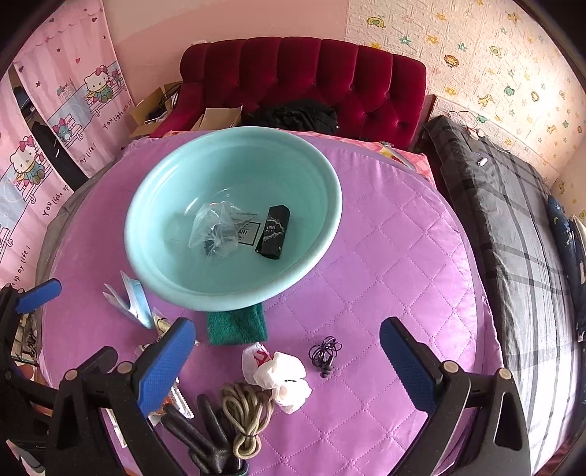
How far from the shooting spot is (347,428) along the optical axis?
20.4 cm

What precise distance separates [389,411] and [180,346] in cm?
25.9

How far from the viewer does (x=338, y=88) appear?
818 millimetres

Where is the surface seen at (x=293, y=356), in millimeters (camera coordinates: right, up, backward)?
(5, -123, -252)

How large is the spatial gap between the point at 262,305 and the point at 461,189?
963 millimetres

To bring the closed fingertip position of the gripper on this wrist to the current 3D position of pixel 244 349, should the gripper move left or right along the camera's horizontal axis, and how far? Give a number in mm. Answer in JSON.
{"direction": "left", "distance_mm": 57}

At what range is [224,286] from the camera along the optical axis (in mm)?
286

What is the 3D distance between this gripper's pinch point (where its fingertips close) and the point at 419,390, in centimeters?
8.3

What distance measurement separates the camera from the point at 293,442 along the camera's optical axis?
20.0 cm

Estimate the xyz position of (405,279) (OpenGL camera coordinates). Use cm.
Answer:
(16.3, -3.6, -28.6)

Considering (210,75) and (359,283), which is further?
(210,75)

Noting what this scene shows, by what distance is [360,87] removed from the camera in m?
0.796

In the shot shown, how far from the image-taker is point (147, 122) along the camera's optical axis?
920 millimetres

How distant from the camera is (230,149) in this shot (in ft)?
1.046

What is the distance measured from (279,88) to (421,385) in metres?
1.154

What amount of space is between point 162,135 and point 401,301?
1060 mm

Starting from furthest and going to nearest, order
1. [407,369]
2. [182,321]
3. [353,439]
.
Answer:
1. [353,439]
2. [182,321]
3. [407,369]

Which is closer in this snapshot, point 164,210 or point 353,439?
point 353,439

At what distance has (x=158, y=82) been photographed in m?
0.957

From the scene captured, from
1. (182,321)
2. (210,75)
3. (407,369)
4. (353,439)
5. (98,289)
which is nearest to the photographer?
(407,369)

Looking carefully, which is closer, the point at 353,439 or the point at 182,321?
the point at 182,321

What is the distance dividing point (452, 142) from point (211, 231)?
3.840 ft

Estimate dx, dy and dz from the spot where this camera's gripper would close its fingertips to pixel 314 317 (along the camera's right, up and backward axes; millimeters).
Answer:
(30, -43, -144)

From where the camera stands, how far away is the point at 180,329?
0.306 feet

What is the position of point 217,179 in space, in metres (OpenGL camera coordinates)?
(-0.118, 0.122, -0.342)

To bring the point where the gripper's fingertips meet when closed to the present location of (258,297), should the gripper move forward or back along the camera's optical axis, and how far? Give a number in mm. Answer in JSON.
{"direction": "forward", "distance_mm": 63}

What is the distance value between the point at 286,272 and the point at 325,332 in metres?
0.111
